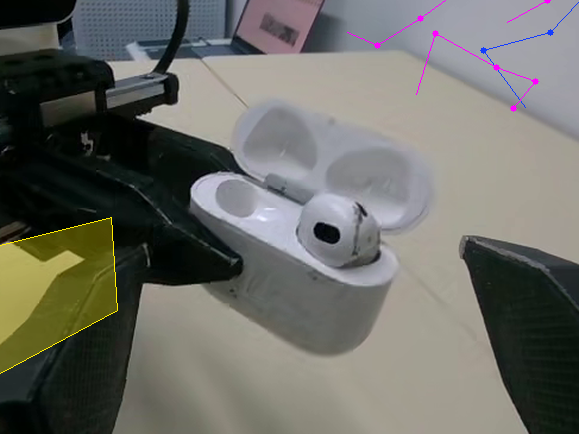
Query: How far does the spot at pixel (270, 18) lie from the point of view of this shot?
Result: Approx. 1.127m.
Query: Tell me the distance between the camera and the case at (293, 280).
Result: Approx. 0.096m.
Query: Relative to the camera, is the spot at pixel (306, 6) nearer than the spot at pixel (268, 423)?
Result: No.
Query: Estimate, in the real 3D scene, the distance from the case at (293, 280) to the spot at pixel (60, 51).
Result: Approx. 0.111m.
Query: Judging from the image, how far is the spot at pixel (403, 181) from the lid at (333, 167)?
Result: Approx. 0.017m.
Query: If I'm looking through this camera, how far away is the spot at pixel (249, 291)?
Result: Approx. 0.105m.
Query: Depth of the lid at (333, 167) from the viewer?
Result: Approx. 0.110m.
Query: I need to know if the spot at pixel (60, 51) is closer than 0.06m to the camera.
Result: No.
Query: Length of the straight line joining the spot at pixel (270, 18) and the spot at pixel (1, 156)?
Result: Approx. 1.115m.
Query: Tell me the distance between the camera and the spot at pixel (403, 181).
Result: Approx. 0.102m.
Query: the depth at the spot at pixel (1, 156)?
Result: Approx. 0.117m.
